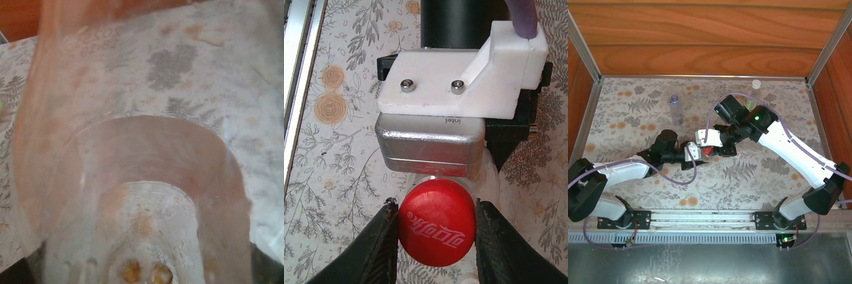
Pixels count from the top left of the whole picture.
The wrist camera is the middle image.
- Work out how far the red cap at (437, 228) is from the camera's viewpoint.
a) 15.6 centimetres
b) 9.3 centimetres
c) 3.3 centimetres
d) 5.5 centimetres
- b) 9.3 centimetres
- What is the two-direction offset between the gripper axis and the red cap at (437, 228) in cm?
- right 0.1 centimetres, then down 0.2 centimetres
